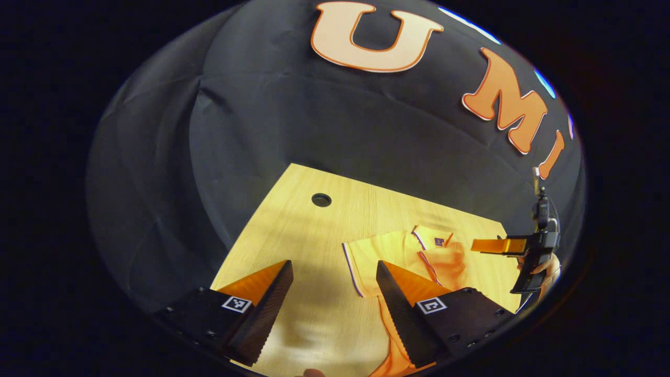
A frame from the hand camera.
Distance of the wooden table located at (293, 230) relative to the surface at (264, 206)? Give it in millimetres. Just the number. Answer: 112
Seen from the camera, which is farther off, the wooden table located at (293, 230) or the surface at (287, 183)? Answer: surface at (287, 183)
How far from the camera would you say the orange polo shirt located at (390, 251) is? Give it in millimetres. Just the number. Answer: 378
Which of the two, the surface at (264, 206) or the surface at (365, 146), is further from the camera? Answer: surface at (365, 146)
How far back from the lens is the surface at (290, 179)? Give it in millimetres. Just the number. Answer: 527
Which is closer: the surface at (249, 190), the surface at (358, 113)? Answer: surface at (358, 113)
